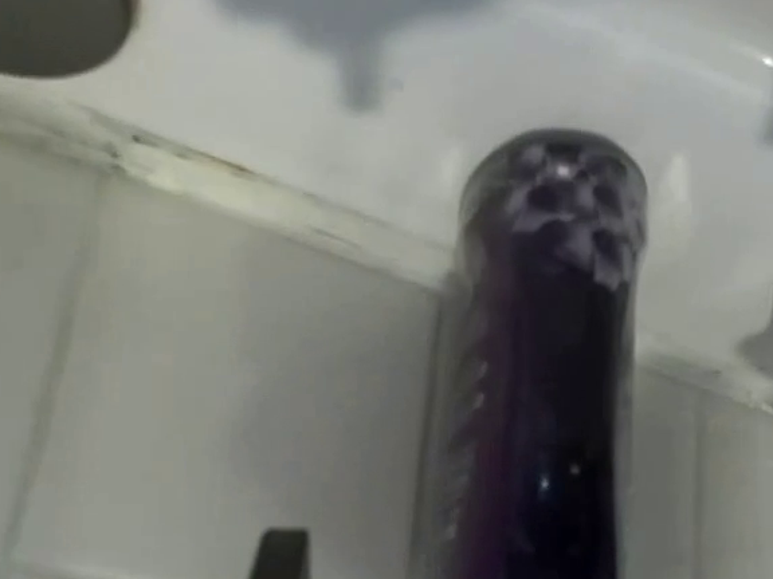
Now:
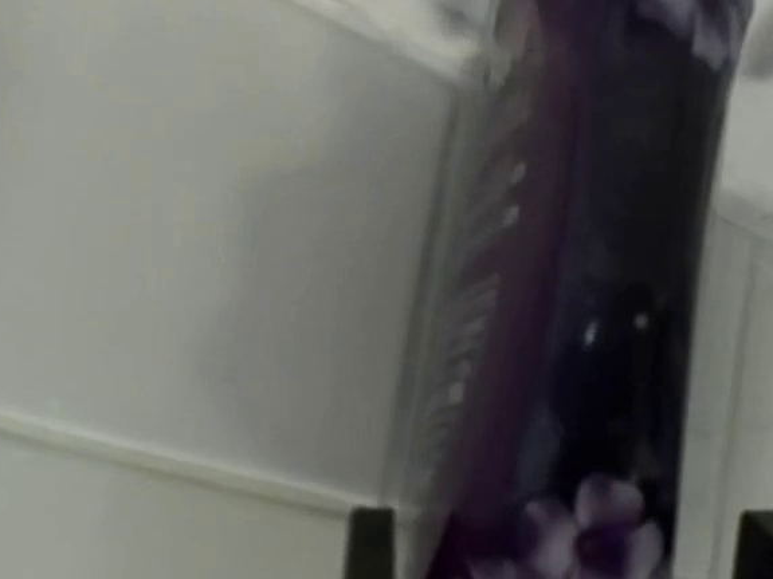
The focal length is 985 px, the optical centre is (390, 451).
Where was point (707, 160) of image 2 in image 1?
[621, 349]
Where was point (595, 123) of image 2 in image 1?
[535, 331]
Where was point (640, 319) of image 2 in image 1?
[574, 468]
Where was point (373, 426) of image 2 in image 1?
[394, 567]
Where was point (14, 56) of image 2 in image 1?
[108, 308]
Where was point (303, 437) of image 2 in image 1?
out of view
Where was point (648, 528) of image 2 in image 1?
out of view
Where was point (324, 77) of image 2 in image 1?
[336, 299]
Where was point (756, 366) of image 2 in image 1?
[713, 497]
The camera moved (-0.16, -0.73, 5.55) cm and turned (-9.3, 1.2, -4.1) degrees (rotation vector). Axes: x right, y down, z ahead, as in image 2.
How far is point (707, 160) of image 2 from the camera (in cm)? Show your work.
In image 1: (621, 349)
Lens distortion: small
With the camera's turn undone = (621, 349) rotated by (9.3, -1.2, 4.1) degrees = (618, 201)
Parallax in x = 618 − 707 = -89 px
Pixels from centre = 618 − 390 = 228 px
Depth = (focal length × move right − pixels from centre × move ahead) ÷ parallax = (985 × (-0.16) − 228 × 5.55) ÷ (-89) = (-157.6 − 1265.4) ÷ (-89) = -1423 ÷ (-89) = 16.0 cm
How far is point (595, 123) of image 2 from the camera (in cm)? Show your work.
In image 1: (535, 331)
Lens distortion: small
With the camera's turn undone = (535, 331) rotated by (9.3, -1.2, 4.1) degrees = (533, 175)
Parallax in x = 533 − 595 = -62 px
Pixels from centre = 533 − 390 = 143 px
Depth = (focal length × move right − pixels from centre × move ahead) ÷ parallax = (985 × (-0.16) − 143 × 5.55) ÷ (-62) = (-157.6 − 793.65) ÷ (-62) = -951.25 ÷ (-62) = 15.3 cm
